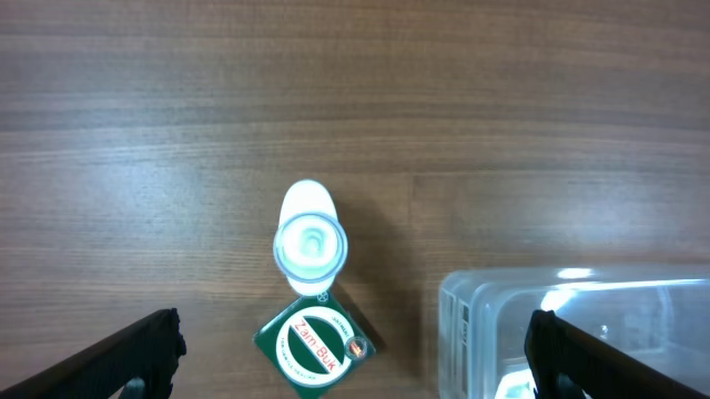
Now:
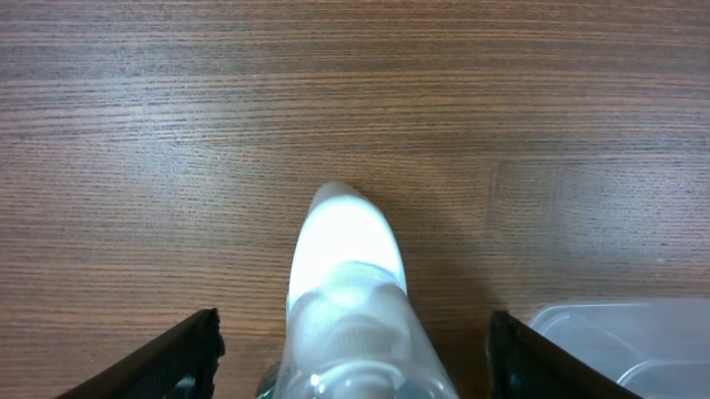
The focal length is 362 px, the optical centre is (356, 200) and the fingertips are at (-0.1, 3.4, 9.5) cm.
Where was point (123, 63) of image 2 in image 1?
[125, 119]
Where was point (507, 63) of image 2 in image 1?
[415, 116]
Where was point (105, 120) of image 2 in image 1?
[108, 153]
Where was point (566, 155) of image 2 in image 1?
[458, 172]
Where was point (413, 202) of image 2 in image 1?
[358, 205]
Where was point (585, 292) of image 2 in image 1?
[478, 263]
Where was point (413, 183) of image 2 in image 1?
[357, 192]
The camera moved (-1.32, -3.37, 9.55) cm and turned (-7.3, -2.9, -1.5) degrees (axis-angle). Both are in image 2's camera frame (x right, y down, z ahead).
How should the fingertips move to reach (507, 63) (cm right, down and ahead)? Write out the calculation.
In image 1: (415, 116)
Lens distortion: small
Without the rotation = (415, 116) rotated by (7.3, 2.9, 1.5) degrees = (440, 66)
Disparity in x = 440 - 507 = -67 px
Pixels from centre = 440 - 356 = 84 px
Depth = (focal length · move right - pixels from centre · move ahead) / disparity = (362 · (-1.32) - 84 · 9.55) / (-67) = (-477.84 - 802.2) / (-67) = -1280.04 / (-67) = 19.1 cm
Right of the camera ≈ 8.1 cm
Down from the camera ≈ -7.3 cm
Offset = (right, down, depth) - fingertips = (8.1, -7.3, 19.1) - (-0.1, 3.4, 9.5) = (8.2, -10.7, 9.6) cm
Between the fingers? no
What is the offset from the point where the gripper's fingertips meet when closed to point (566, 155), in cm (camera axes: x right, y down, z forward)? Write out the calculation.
In image 1: (458, 172)
Lens distortion: small
Without the rotation = (458, 172) rotated by (7.3, 2.9, 1.5) degrees = (481, 127)
Disparity in x = 481 - 566 = -85 px
Pixels from centre = 481 - 356 = 125 px
Depth = (focal length · move right - pixels from centre · move ahead) / disparity = (362 · (-1.32) - 125 · 9.55) / (-85) = (-477.84 - 1193.75) / (-85) = -1671.59 / (-85) = 19.7 cm
Right of the camera = (x - centre x) · depth / focal length = (566 - 356) · 19.7 / 362 = 11.4 cm
Down from the camera = (y - centre y) · depth / focal length = (155 - 200) · 19.7 / 362 = -2.4 cm
Offset = (right, down, depth) - fingertips = (11.4, -2.4, 19.7) - (-0.1, 3.4, 9.5) = (11.5, -5.8, 10.2) cm
Between the fingers? no
